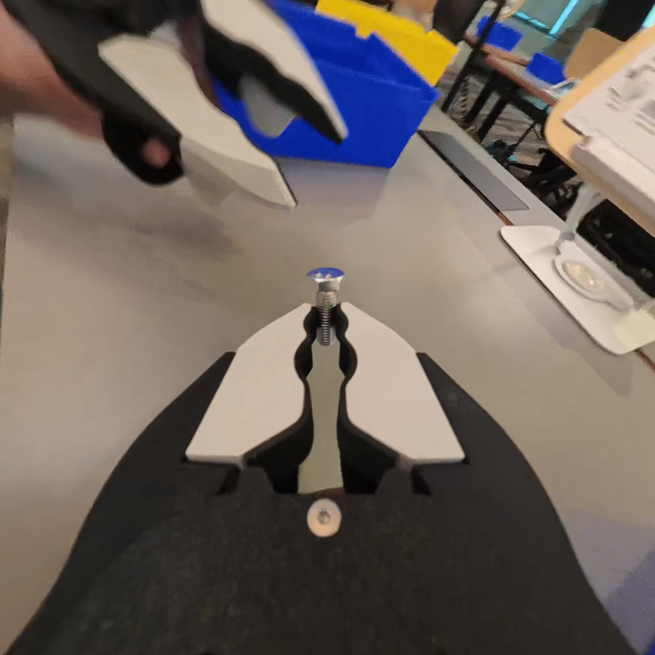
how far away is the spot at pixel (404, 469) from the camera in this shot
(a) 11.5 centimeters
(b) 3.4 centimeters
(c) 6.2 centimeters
c

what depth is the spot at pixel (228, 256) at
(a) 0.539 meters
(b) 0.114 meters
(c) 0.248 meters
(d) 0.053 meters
c

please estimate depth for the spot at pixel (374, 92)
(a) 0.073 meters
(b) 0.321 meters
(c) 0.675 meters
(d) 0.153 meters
b

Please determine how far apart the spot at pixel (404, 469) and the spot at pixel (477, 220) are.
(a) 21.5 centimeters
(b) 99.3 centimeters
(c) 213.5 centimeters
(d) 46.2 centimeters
d

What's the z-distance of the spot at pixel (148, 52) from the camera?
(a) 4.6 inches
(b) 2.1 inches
a

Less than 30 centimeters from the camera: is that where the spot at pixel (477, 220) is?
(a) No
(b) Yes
a

